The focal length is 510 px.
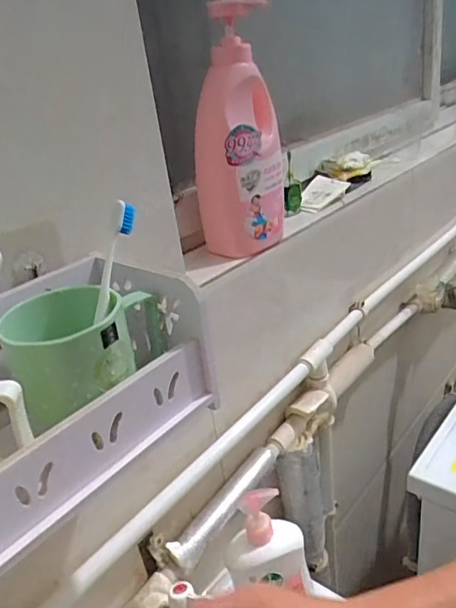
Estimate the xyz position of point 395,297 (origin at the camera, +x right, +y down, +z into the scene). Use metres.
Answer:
(0.339, -0.013, 1.037)

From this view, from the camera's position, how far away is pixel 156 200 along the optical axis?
0.51 meters

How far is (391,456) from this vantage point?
1167 millimetres

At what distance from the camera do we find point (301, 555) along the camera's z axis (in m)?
0.60

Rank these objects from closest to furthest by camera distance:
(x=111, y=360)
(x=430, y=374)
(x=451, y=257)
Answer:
(x=111, y=360), (x=451, y=257), (x=430, y=374)

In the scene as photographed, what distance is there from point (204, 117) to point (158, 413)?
0.37 m

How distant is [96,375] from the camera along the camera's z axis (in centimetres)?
33.9

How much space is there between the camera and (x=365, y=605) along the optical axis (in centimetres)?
34.1

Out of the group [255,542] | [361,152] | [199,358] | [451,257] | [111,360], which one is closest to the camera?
[111,360]

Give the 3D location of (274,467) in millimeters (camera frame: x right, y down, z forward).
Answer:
(65, 231, 722)

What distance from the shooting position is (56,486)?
321mm

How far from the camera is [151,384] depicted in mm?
368

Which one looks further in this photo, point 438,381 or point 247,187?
point 438,381

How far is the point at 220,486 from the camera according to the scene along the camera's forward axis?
669mm

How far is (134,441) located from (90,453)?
37 mm

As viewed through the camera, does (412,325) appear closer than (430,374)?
Yes

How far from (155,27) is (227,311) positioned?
1.224ft

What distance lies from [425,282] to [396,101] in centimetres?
42.8

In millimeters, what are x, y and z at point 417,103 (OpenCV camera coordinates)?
(431, -456, 1162)

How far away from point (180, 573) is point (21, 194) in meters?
0.44

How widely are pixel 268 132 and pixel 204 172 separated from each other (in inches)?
3.60

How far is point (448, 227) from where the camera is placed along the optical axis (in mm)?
1203

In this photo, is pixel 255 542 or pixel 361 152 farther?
pixel 361 152
